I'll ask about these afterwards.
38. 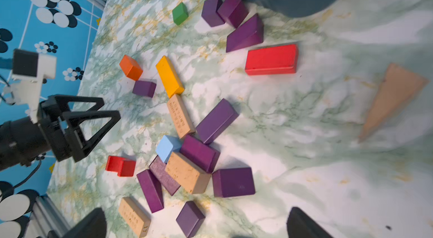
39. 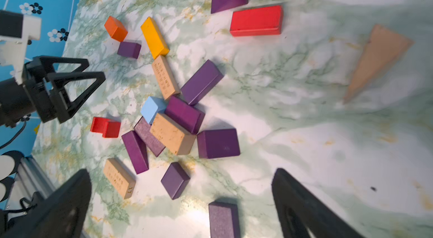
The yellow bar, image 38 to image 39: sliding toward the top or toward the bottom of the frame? toward the top
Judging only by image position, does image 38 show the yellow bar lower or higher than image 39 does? lower
